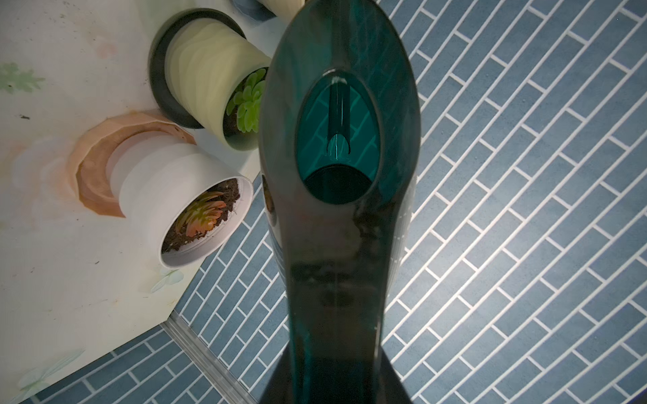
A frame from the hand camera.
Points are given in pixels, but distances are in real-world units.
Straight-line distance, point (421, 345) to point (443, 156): 40.0 cm.
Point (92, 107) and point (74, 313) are 33.3 cm apart.
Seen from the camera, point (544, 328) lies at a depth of 44.9 cm.
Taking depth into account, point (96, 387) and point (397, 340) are 66.8 cm apart.
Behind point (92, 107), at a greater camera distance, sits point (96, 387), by 25.9 cm.
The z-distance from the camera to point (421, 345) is 51.2 cm.
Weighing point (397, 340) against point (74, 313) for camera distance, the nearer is point (74, 313).
